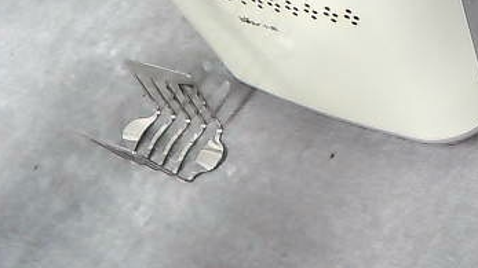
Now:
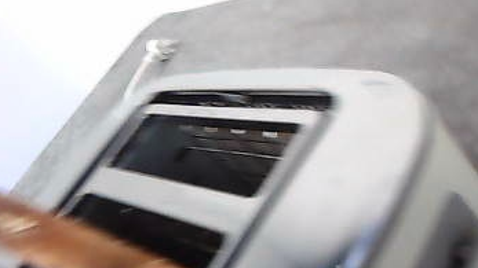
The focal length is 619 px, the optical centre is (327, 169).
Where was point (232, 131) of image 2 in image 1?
out of view
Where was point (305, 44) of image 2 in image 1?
out of view
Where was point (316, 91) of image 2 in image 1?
out of view
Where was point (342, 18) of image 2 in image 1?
out of view
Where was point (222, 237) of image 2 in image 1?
out of view
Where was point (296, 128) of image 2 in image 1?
out of view
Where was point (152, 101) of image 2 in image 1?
out of view
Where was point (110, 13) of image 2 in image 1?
out of view
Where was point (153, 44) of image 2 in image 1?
out of view
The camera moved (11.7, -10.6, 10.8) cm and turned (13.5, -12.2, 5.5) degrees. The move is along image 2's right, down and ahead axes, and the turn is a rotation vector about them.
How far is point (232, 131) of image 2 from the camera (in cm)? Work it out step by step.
Same point in image 1: out of view, so can't triangulate
Depth by eye ≈ 29.0 cm
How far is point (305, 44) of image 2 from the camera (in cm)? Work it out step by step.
Same point in image 1: out of view, so can't triangulate
Depth by eye ≈ 68.6 cm
